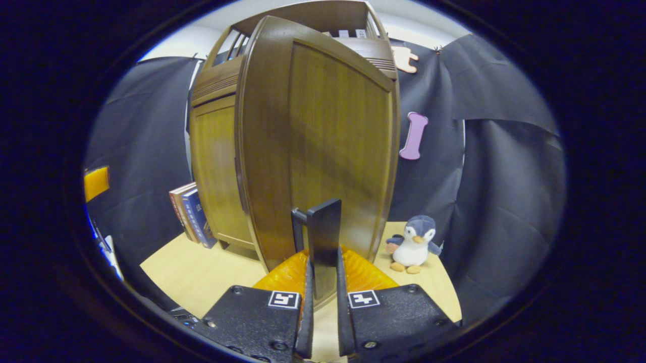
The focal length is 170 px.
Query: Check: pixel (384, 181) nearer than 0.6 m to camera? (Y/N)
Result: Y
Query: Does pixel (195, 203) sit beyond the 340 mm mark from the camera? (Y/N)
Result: Y
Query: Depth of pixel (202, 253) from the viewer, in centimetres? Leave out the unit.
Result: 49.1
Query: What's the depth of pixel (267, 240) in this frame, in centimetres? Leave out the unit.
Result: 14.3
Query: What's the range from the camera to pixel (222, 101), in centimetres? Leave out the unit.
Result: 30.4
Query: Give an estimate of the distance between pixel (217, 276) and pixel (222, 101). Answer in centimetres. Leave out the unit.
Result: 63.9
